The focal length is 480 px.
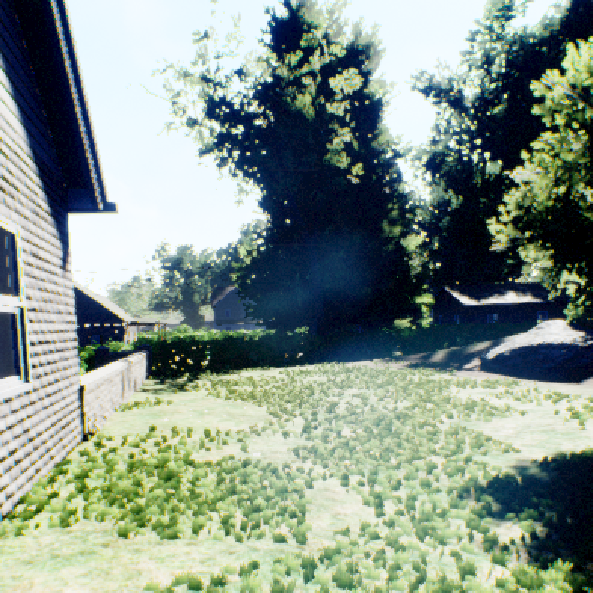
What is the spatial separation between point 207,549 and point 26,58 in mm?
5500

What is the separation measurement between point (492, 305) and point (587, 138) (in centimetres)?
4363

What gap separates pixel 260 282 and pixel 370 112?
13894mm

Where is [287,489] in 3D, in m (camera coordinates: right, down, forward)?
(-0.08, 1.81, 4.33)

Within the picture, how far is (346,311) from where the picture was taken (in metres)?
32.6

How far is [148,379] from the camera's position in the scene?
14947 mm

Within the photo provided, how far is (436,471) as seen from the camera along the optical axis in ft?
15.2

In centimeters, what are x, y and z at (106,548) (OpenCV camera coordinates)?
(-129, 172, 315)

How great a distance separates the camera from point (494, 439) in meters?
5.83

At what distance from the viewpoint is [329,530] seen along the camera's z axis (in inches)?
136

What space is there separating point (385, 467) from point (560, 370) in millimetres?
8060

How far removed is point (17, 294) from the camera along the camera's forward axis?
479 centimetres

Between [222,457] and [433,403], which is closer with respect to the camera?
[222,457]

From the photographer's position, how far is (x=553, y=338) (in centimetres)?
1188

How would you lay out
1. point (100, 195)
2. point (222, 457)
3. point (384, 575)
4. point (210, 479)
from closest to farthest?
point (384, 575), point (210, 479), point (222, 457), point (100, 195)

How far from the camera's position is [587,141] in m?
5.91

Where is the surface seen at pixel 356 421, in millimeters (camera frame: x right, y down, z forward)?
(938, 1939, 7197)

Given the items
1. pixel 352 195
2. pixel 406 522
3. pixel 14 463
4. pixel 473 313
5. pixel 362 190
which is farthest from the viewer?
pixel 473 313

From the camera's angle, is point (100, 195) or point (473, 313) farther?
point (473, 313)

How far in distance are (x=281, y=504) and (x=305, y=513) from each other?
0.70ft

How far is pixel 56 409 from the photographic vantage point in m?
5.59

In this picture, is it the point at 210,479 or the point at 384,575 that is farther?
the point at 210,479

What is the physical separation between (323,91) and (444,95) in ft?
49.5
